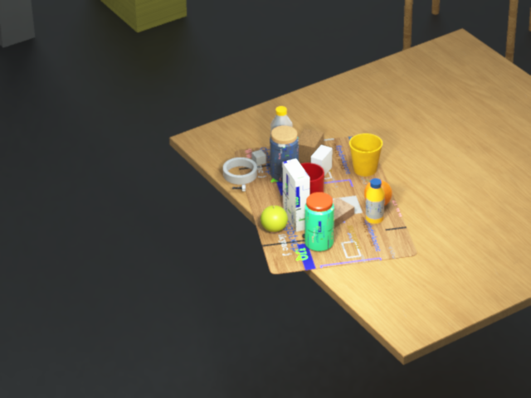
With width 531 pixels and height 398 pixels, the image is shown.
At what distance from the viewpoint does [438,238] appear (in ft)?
14.861

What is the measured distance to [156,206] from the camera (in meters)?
5.662

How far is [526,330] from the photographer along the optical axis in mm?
5146

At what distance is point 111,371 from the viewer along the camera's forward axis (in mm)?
5032

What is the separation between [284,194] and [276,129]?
0.684 ft

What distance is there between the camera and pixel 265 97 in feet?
20.240

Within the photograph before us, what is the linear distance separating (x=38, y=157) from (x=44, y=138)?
0.389ft

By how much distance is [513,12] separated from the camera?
6.037 metres

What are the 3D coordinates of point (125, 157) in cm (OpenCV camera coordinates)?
(-47.6, -14.3, 588.9)

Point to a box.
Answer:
(294, 193)

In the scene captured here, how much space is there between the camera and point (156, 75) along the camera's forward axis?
6.298 metres

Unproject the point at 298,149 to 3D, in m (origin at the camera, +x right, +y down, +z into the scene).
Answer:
(0.089, -0.134, 4.703)

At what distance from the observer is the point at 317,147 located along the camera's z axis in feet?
15.609

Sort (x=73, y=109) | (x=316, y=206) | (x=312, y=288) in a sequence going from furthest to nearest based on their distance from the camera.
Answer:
(x=73, y=109) > (x=312, y=288) > (x=316, y=206)

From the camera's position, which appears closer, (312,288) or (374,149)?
(374,149)

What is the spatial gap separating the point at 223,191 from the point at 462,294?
767 millimetres

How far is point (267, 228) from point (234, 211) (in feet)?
3.631

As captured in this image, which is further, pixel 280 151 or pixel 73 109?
pixel 73 109
